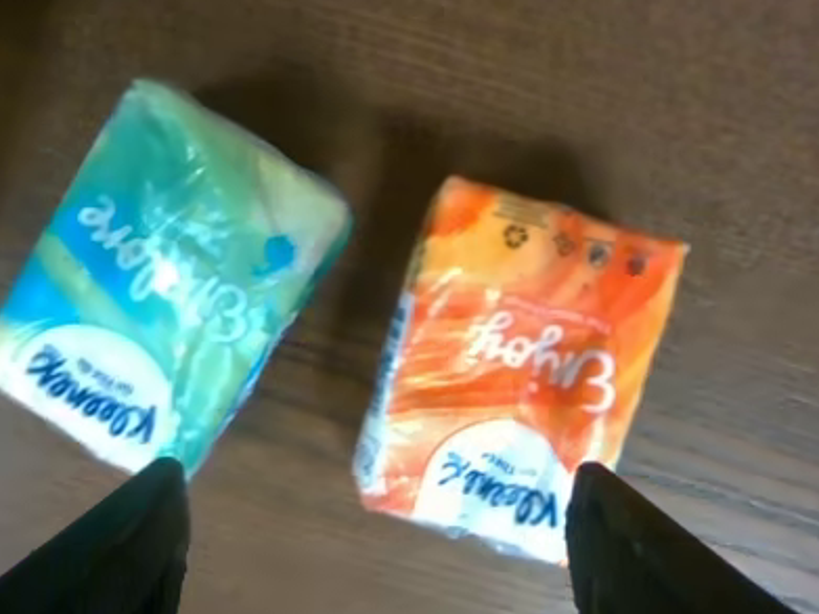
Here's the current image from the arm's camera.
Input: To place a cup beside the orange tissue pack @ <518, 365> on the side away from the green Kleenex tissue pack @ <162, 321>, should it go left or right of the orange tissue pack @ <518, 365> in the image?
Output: right
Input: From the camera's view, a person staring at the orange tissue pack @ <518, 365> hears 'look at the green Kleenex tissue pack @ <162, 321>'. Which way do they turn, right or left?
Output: left
